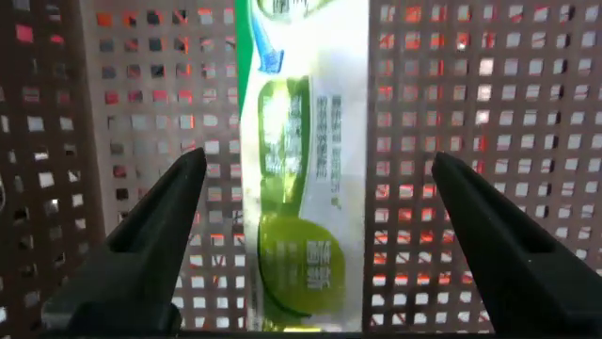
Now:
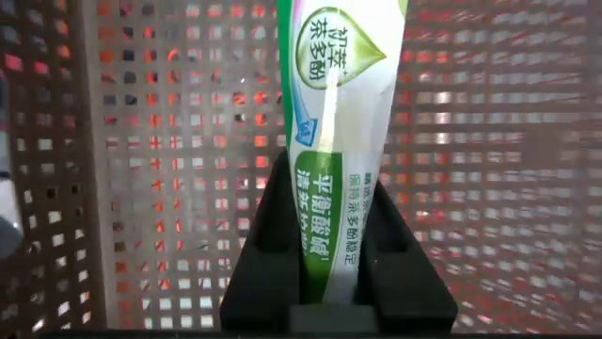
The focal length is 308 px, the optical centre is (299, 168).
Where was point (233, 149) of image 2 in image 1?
hidden
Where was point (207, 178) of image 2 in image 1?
[221, 138]
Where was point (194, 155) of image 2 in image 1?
[205, 112]
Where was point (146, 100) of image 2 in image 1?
[148, 46]
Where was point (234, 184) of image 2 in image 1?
hidden
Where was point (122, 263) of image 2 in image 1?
hidden
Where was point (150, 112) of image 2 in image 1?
[152, 61]
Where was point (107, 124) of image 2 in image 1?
[105, 76]
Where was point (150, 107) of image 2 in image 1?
[152, 55]
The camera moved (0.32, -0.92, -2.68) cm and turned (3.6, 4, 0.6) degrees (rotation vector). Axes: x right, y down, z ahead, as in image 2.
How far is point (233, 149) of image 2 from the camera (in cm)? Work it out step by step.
Same point in image 1: hidden, so can't triangulate
Estimated depth ≈ 16.6 cm
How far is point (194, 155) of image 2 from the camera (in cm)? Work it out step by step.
Same point in image 1: (205, 112)
Lens distortion: small
With the camera's turn undone = (205, 112) rotated by (-3.6, -4, -0.6) degrees = (181, 132)
Shift in y = 132 − 155 = -23 px
Pixels from centre = 132 − 168 = -36 px
Depth = (focal length × move down − pixels from centre × move ahead) / shift = (308 × (-0.92) − (-36) × (-2.68)) / (-23) = (-283.36 − 96.48) / (-23) = -379.84 / (-23) = 16.5 cm
